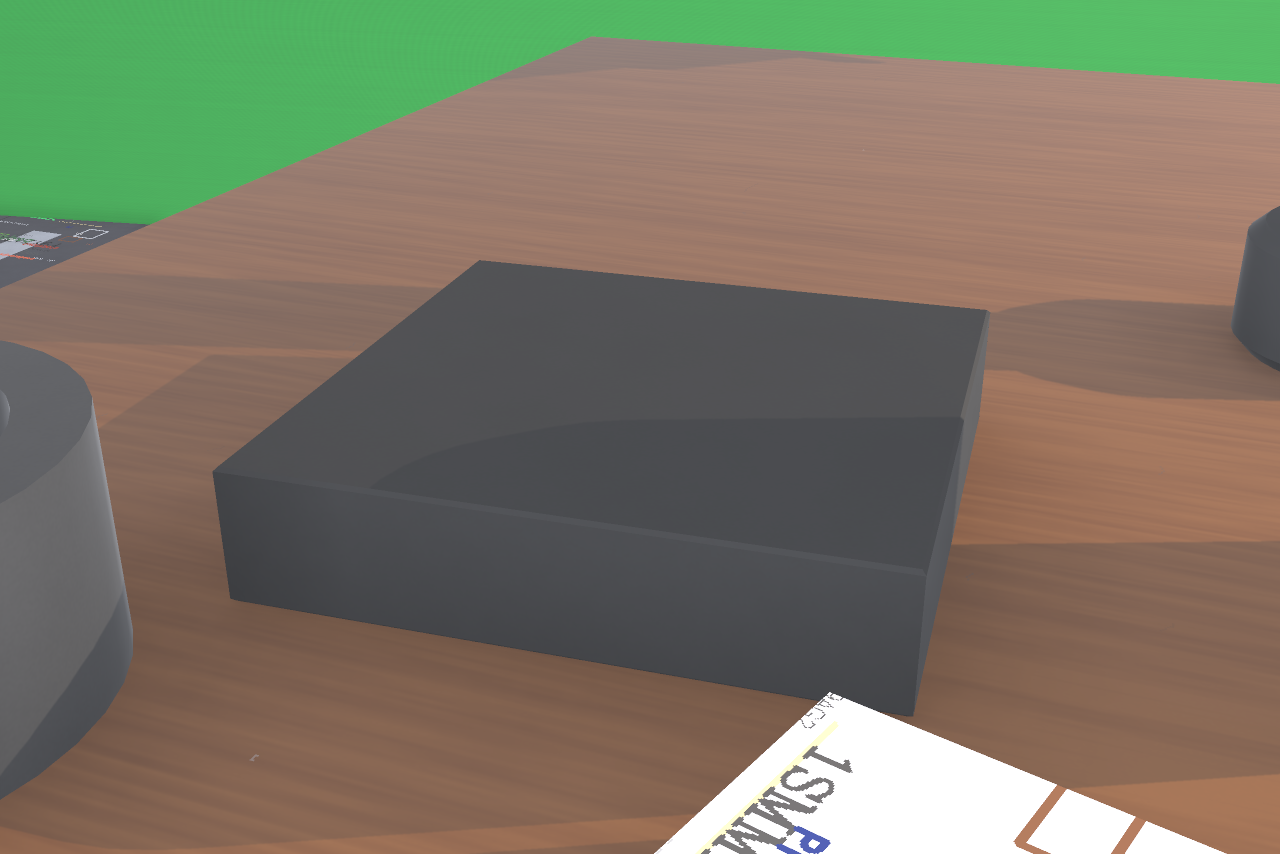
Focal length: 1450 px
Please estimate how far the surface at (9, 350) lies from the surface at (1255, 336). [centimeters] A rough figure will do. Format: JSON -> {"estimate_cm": 31}
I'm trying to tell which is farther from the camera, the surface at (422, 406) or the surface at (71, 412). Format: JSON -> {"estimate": "surface at (422, 406)"}
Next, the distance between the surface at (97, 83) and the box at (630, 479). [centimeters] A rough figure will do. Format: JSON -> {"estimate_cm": 320}
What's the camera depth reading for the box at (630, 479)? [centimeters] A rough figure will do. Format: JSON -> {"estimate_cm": 27}
